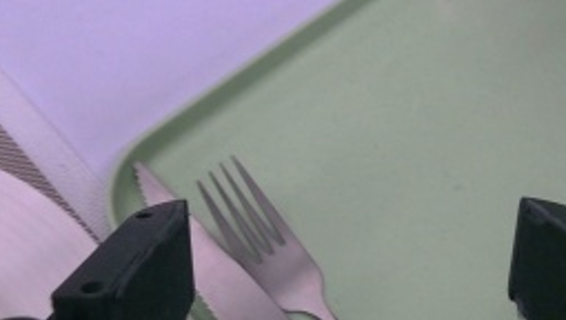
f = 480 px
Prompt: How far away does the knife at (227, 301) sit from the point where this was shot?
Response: About 180 millimetres.

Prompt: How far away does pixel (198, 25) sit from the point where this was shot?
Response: About 247 millimetres.

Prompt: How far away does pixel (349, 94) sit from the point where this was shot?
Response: About 231 millimetres.

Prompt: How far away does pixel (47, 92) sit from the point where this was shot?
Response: About 221 millimetres.

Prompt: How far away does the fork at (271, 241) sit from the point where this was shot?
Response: About 193 millimetres.

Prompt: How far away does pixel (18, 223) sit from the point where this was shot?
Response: About 160 millimetres.

